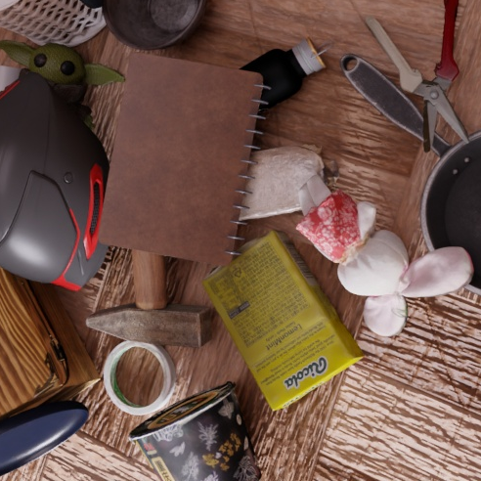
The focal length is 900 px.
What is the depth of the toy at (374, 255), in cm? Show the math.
Endpoints: (306, 181), (406, 320)
True size ≈ 18.7 cm
Size in pixels = √((406 - 306)² + (320 - 181)²) = 171 px
Distance from the camera = focal length · true size / size in pixels = 900 · 18.7 / 171 = 98.4 cm
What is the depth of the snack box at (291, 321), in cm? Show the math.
Endpoints: (242, 246), (325, 383)
True size ≈ 18.8 cm
Size in pixels = √((325 - 242)² + (383 - 246)²) = 160 px
Distance from the camera = focal length · true size / size in pixels = 900 · 18.8 / 160 = 105.8 cm
